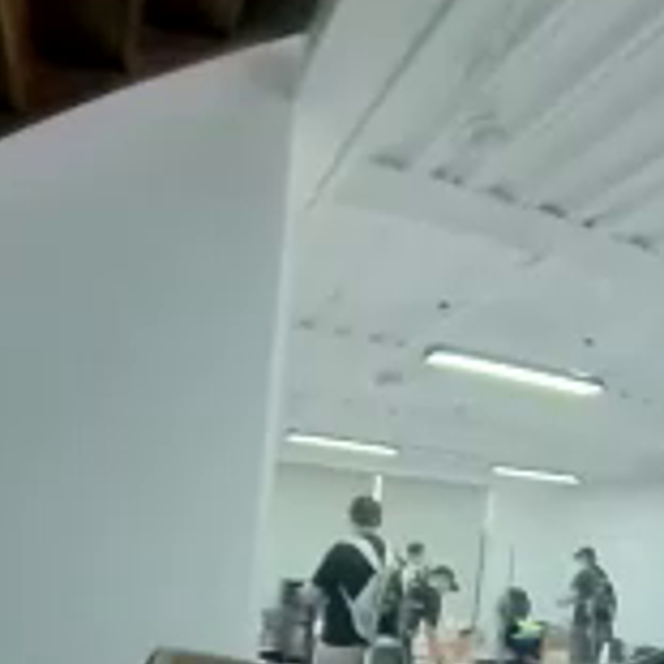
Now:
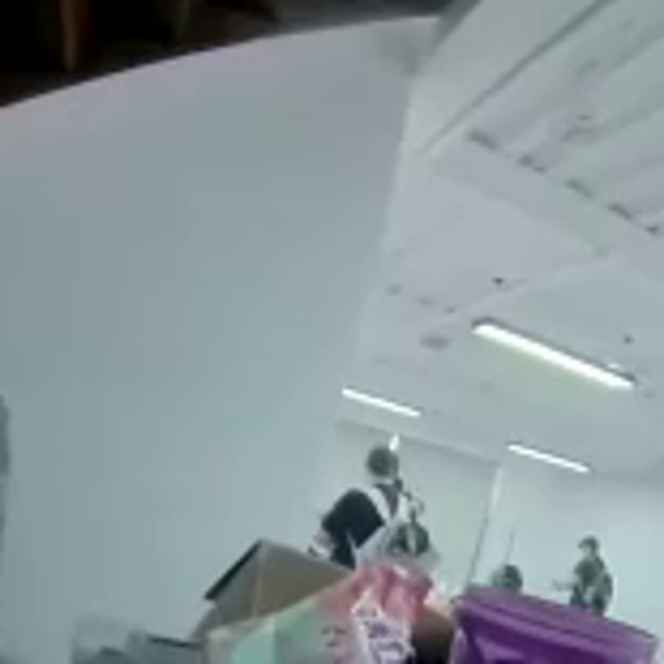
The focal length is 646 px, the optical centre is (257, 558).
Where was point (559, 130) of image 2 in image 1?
[465, 135]
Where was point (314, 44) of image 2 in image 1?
[173, 88]
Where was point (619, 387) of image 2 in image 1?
[590, 393]
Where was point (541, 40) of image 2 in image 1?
[415, 36]
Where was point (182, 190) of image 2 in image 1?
[50, 269]
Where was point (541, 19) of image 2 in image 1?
[408, 12]
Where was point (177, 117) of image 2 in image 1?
[35, 193]
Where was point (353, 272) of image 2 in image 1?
[252, 324]
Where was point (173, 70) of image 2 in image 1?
[24, 144]
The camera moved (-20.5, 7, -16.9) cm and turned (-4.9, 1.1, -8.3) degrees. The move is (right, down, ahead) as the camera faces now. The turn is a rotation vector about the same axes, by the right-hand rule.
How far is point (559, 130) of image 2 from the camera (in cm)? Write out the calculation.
In image 1: (465, 135)
Lens distortion: too large to triangulate
Depth by eye ≈ 200.8 cm
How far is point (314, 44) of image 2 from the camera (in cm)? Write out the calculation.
In image 1: (173, 88)
Lens distortion: too large to triangulate
Depth by eye ≈ 146.7 cm
